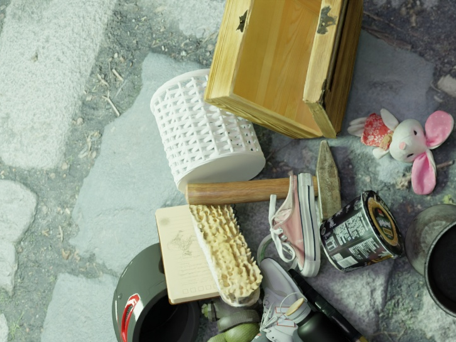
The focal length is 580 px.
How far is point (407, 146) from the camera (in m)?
1.028
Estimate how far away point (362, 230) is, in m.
0.997
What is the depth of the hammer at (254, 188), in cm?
112.1
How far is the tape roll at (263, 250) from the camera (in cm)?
116.6
